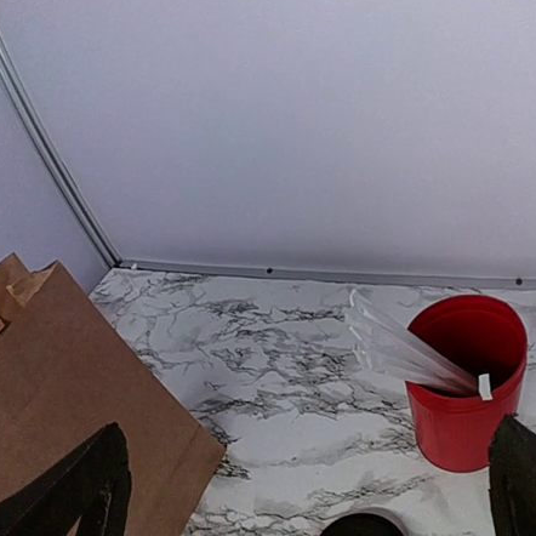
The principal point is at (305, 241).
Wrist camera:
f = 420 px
If the gripper's fingertips are the origin and the axes are the camera's (x right, y down, z forward), what are the red cup's coordinates in inches? -> [6.1, 1.1, 10.3]
